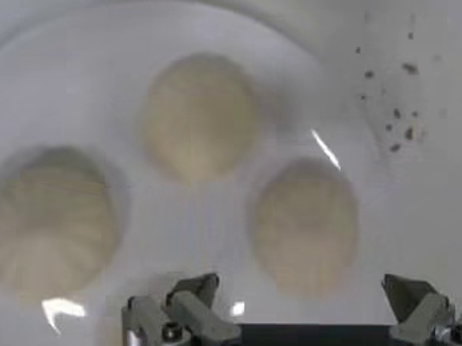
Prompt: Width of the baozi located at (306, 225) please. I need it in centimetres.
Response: 8.4 cm

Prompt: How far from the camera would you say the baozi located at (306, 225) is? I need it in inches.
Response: 13.2 in

